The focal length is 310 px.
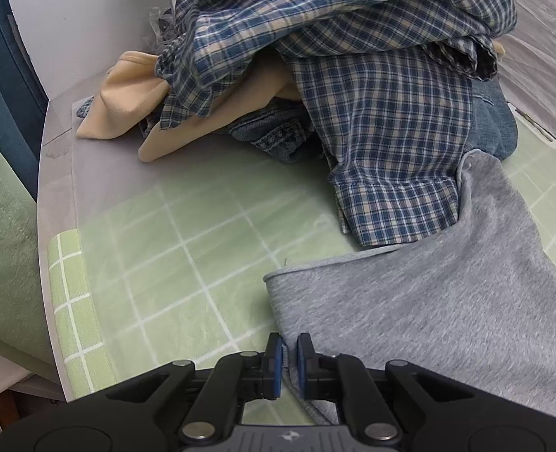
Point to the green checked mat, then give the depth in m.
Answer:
[191,248], 0.200 m

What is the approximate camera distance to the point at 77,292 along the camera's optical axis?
0.180 metres

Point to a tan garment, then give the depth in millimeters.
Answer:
(133, 103), 235 millimeters

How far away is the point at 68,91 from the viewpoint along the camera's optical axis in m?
0.382

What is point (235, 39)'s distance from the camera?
0.100 m

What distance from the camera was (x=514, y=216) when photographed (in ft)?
0.647

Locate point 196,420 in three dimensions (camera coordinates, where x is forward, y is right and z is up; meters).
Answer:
(0.059, -0.019, -0.044)

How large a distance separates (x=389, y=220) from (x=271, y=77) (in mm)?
122

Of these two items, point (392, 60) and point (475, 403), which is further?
point (392, 60)

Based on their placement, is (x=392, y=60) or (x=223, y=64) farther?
(x=392, y=60)

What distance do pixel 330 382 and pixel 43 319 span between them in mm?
321

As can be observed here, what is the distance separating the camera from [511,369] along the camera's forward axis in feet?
0.442

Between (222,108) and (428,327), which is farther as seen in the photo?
(222,108)

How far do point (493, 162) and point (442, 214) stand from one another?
0.246 feet

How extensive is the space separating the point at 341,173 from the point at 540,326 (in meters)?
0.182

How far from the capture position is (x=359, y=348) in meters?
0.152

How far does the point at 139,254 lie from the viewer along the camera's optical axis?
0.198 meters

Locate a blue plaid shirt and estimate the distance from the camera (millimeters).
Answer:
[373,103], 184 millimeters

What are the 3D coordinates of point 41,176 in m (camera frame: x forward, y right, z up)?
(0.260, -0.255, 0.064)

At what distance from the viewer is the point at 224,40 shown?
101 millimetres
